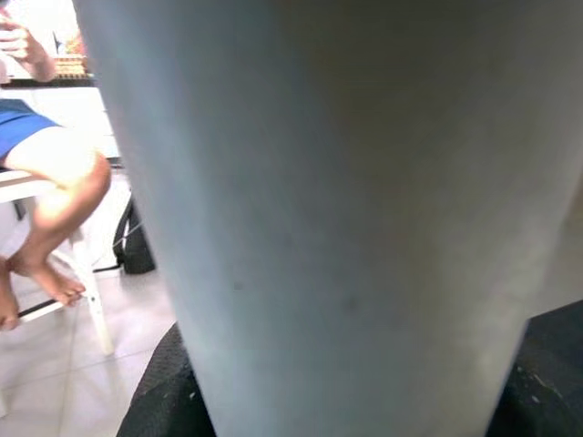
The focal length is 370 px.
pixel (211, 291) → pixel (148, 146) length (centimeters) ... 2.3
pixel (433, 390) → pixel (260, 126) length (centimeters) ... 5.0
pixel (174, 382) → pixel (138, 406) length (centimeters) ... 0.6
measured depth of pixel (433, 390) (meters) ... 0.060
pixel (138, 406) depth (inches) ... 2.4
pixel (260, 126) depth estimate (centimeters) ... 4.5
